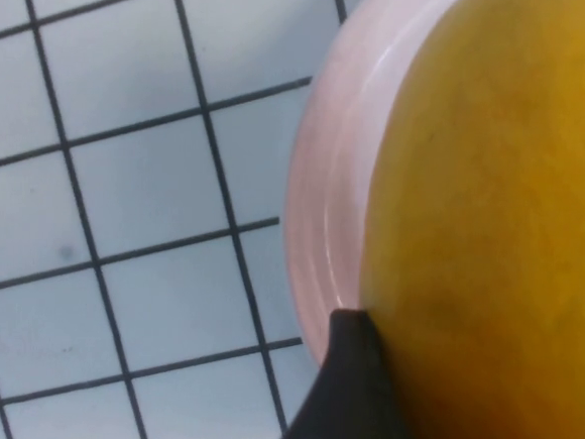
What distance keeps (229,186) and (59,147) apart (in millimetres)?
61

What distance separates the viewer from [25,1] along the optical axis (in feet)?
0.674

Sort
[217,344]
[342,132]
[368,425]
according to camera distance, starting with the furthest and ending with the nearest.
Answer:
[217,344] → [342,132] → [368,425]

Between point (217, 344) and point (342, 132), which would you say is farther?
point (217, 344)

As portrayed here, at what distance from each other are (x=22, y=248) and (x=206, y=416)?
0.283 ft

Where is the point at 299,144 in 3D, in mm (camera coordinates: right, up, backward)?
(2, 21, -175)

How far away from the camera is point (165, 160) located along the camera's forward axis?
0.202 metres

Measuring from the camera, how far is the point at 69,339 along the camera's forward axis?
0.214 meters

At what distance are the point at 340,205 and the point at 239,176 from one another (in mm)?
35

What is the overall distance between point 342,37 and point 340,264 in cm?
6.7

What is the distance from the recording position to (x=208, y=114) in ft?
0.651

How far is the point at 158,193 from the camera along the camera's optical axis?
0.666 ft

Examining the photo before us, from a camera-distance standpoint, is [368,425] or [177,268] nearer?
[368,425]

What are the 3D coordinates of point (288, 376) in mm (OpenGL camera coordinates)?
(-1, -52, -201)

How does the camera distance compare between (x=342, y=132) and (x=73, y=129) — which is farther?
(x=73, y=129)

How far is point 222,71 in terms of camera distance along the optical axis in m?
0.196

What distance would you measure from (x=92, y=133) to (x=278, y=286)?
0.081 m

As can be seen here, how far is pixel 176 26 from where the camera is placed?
0.197m

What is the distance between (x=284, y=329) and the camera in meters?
0.200

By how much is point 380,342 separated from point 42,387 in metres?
0.168

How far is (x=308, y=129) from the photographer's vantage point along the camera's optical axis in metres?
0.175

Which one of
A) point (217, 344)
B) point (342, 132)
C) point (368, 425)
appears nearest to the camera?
point (368, 425)

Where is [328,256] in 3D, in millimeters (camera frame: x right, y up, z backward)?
(11, -12, -187)
